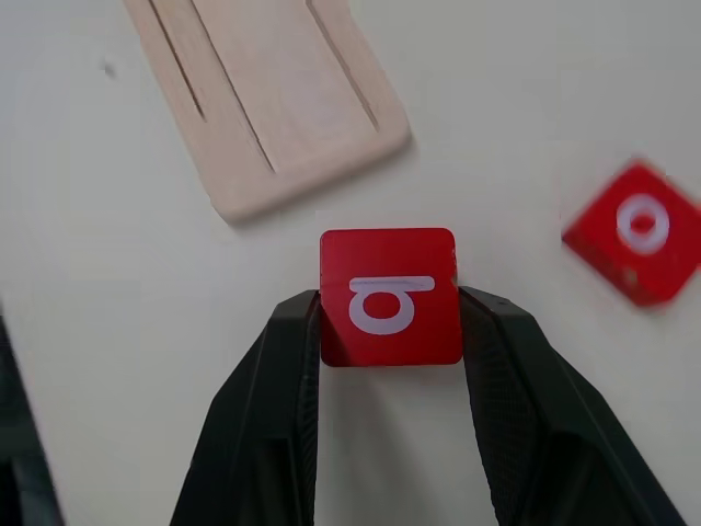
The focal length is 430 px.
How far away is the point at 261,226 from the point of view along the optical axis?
0.131 metres

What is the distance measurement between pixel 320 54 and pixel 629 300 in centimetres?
11.9

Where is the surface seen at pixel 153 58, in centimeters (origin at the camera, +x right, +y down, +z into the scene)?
(-6.1, -6.6, 13.8)

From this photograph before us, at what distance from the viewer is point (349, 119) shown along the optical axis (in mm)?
134

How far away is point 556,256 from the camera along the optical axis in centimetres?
12.4

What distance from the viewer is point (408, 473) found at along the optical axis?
10.7cm

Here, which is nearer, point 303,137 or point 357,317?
point 357,317

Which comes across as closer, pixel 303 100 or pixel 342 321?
pixel 342 321

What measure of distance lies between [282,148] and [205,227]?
0.034m

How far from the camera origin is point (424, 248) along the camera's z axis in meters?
0.099

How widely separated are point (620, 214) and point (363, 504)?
0.328 feet

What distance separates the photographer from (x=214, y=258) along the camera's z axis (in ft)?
0.425

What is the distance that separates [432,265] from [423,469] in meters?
0.052

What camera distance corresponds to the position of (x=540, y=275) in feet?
0.403

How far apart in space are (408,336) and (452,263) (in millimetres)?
20

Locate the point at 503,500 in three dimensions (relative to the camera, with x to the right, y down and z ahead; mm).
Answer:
(27, 40, 72)

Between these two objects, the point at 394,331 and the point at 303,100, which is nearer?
the point at 394,331

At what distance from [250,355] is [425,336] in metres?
0.039

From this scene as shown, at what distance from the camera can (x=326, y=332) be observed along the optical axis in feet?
0.310

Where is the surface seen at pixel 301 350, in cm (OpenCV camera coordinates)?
(-0.7, 1.5, 7.2)

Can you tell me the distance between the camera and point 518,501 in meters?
0.067
